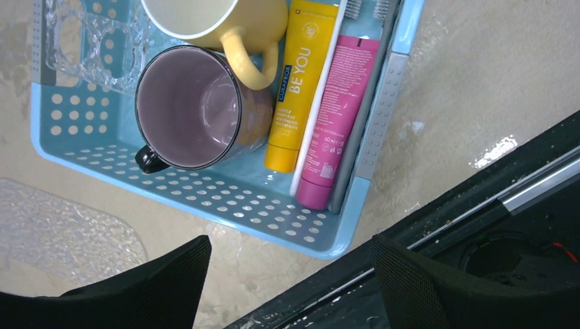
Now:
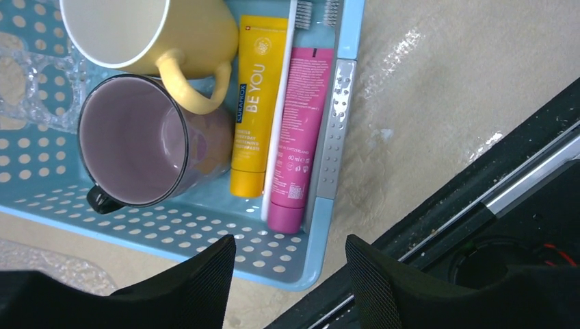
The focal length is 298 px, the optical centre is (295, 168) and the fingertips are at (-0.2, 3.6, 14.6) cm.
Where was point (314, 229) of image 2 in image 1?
[348, 205]
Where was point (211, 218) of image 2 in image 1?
[242, 188]
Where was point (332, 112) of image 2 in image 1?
[379, 100]
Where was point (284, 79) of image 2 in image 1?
[328, 64]
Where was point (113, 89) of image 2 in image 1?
[173, 58]
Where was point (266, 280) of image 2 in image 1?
[298, 247]
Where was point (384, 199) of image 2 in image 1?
[407, 187]
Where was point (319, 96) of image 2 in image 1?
[360, 84]
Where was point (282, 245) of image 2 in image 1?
[309, 219]
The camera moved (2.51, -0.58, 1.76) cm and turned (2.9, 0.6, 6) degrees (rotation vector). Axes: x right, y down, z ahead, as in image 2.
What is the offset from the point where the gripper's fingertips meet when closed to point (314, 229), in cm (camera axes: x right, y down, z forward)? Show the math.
In image 1: (348, 205)
Lens distortion: small
Without the rotation = (348, 205) rotated by (-2.9, -0.6, -6) degrees = (350, 215)
Shift in x = 350 - 314 = 36 px
Pixels from centre = 350 - 295 = 55 px
Depth = (focal length * move right - pixels from centre * move ahead) / shift = (298 * 2.51 - 55 * 1.76) / 36 = (747.98 - 96.8) / 36 = 651.18 / 36 = 18.1 cm
Right of the camera = (x - centre x) * depth / focal length = (314 - 295) * 18.1 / 298 = 1.2 cm
Down from the camera = (y - centre y) * depth / focal length = (229 - 168) * 18.1 / 298 = 3.7 cm
Offset = (right, down, depth) - fingertips = (1.2, 3.7, 18.1) - (-0.2, 3.6, 14.6) = (1.4, 0.1, 3.5) cm
Between the fingers? no
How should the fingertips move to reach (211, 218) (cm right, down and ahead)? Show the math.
In image 1: (242, 188)
Lens distortion: small
Without the rotation = (242, 188) rotated by (-2.9, -0.6, -6) degrees = (242, 209)
Shift in x = 242 - 211 = 31 px
Pixels from centre = 242 - 295 = -53 px
Depth = (focal length * move right - pixels from centre * move ahead) / shift = (298 * 2.51 - (-53) * 1.76) / 31 = (747.98 - (-93.28)) / 31 = 841.26 / 31 = 27.1 cm
Right of the camera = (x - centre x) * depth / focal length = (211 - 295) * 27.1 / 298 = -7.6 cm
Down from the camera = (y - centre y) * depth / focal length = (218 - 168) * 27.1 / 298 = 4.5 cm
Offset = (right, down, depth) - fingertips = (-7.6, 4.5, 27.1) - (-0.2, 3.6, 14.6) = (-7.4, 0.9, 12.5) cm
Between the fingers? no
